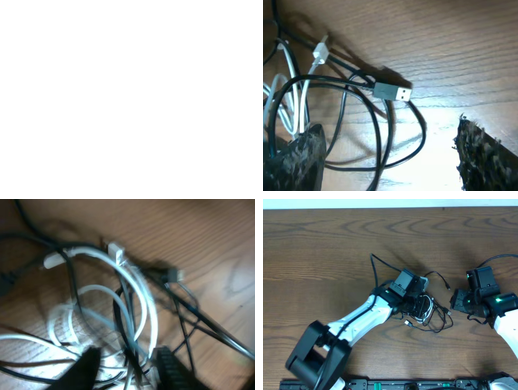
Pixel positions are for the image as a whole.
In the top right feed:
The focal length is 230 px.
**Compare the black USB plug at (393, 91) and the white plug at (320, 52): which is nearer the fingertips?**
the black USB plug

